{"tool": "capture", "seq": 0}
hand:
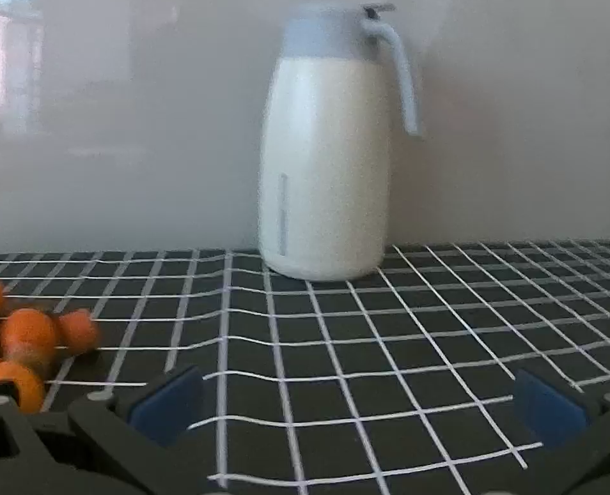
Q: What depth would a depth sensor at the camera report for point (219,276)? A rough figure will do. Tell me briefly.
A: Close to 18 inches.
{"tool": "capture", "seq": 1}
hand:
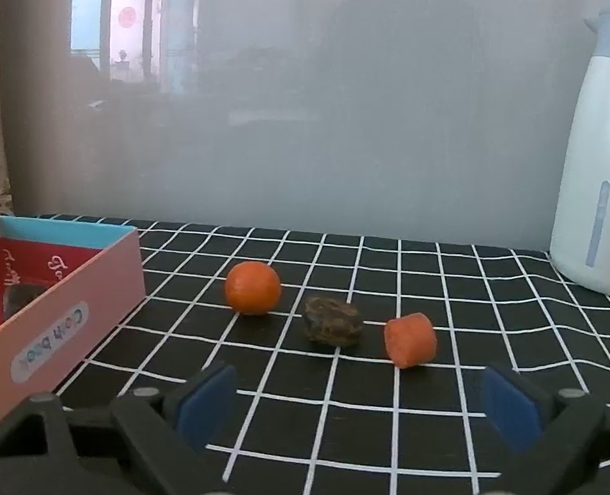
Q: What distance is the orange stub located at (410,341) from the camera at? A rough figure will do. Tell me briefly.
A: It's roughly 11 inches from the lens.
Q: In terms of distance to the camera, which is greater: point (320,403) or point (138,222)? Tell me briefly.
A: That's point (138,222).
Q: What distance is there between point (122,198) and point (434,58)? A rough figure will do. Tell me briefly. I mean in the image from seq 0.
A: It's about 16 inches.
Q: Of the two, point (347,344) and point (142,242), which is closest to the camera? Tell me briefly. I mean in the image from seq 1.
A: The nearer one is point (347,344).
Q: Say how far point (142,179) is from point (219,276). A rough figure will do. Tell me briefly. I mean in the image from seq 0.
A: 7 inches
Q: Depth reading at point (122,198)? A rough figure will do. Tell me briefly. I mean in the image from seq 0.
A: Point (122,198) sits about 21 inches away.
